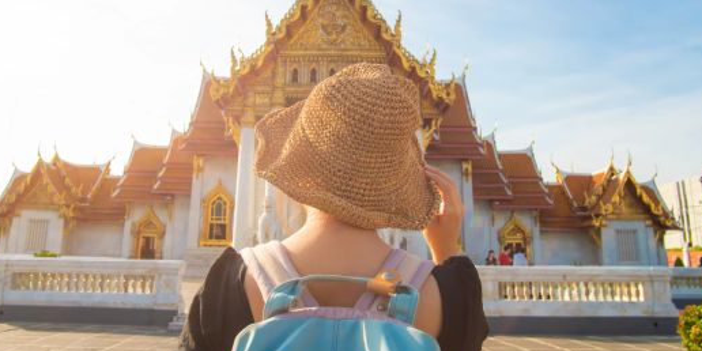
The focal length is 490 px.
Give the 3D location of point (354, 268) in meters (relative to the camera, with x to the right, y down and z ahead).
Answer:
(0.01, 0.20, 1.04)

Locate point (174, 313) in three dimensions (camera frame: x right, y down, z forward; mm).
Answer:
(-3154, 2469, 8516)

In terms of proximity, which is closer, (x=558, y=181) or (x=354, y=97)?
(x=354, y=97)

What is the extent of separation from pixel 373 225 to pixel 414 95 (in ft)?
1.09

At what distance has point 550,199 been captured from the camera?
2033 centimetres

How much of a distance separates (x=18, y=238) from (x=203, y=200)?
8927 mm

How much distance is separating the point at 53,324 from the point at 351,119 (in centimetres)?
920

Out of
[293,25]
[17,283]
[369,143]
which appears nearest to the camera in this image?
[369,143]

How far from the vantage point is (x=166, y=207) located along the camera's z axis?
1940cm

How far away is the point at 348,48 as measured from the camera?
15647 millimetres

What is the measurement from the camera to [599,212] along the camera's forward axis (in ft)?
66.9

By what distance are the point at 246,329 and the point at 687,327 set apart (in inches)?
219

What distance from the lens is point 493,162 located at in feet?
66.2

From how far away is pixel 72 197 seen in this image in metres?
19.9

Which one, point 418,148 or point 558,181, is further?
point 558,181

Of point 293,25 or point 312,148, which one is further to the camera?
point 293,25

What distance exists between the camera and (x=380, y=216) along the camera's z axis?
111 cm

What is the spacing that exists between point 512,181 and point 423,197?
20.8m

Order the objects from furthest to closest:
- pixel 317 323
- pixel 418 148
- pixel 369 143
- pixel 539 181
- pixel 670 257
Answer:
1. pixel 670 257
2. pixel 539 181
3. pixel 418 148
4. pixel 369 143
5. pixel 317 323

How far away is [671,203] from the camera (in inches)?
3136

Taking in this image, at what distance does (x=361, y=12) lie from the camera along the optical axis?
15.8 meters

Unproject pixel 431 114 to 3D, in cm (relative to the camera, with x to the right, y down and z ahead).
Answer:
(258, -194, 1571)

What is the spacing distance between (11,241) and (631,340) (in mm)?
22012
